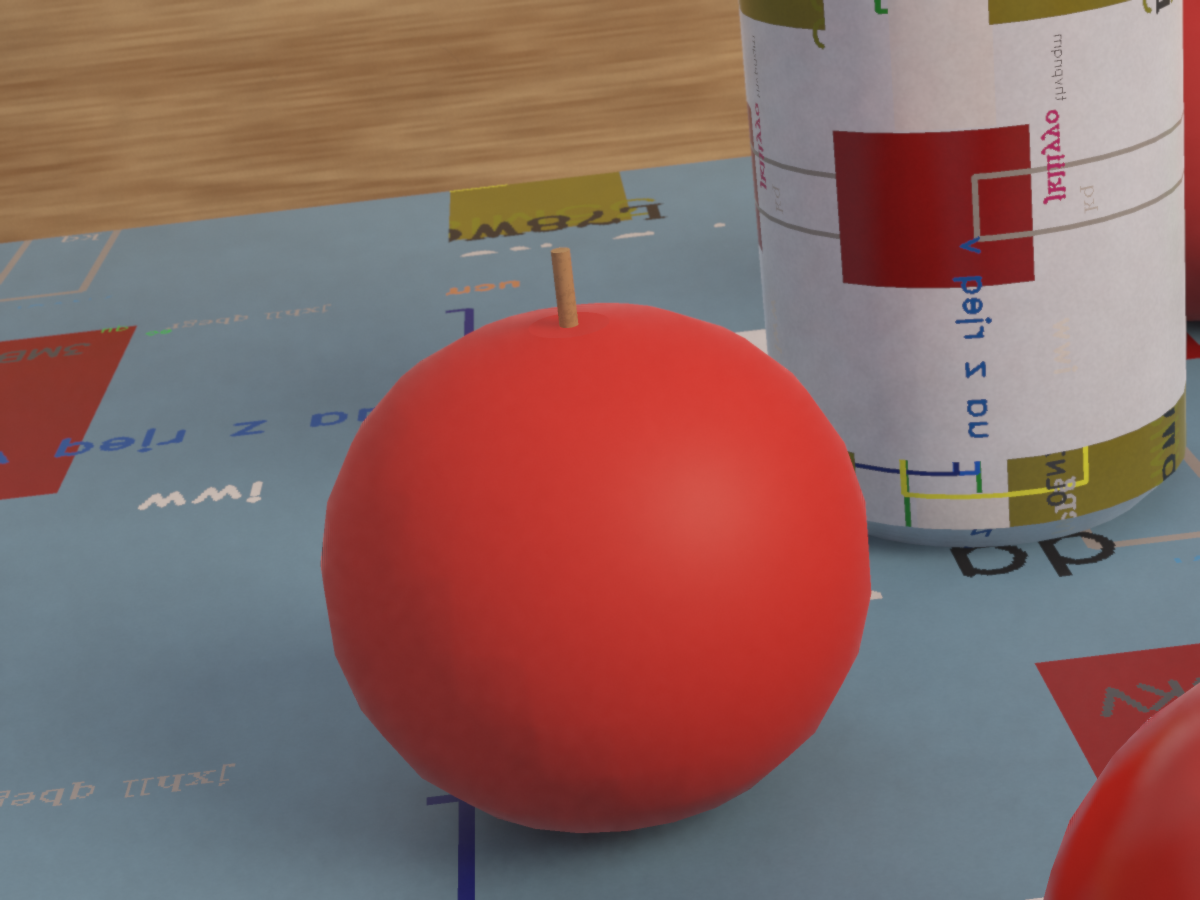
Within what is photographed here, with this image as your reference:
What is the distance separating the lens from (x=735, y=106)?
2.481 ft

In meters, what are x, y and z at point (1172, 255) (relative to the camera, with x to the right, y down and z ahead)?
(0.096, -0.033, 0.364)

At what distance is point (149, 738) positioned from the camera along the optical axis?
0.338 meters

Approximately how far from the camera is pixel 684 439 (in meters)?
0.267

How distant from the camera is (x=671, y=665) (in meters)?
0.263

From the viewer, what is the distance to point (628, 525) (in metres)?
0.261

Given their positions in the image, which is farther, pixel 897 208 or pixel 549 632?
pixel 897 208

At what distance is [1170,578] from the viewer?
1.158 feet

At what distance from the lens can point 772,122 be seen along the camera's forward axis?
0.361 metres

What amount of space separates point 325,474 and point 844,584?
0.182 metres

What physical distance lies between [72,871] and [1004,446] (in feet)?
0.531

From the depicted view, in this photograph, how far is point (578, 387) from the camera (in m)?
0.270

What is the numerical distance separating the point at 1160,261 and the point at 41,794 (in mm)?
198

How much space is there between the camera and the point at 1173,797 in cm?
18.1

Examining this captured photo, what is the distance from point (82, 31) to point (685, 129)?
0.682ft

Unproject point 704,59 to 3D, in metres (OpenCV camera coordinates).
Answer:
(0.036, -0.134, 0.750)

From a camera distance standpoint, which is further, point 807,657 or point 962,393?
point 962,393

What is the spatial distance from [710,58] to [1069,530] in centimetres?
40.9

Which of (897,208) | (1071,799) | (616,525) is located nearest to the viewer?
(616,525)

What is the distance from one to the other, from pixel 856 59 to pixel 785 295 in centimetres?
4.7

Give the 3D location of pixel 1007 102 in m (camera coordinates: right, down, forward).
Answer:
(0.063, -0.054, 0.338)

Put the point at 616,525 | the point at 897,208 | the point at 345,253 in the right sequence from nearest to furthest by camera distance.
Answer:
the point at 616,525
the point at 897,208
the point at 345,253

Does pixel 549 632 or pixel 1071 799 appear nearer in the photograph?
pixel 549 632
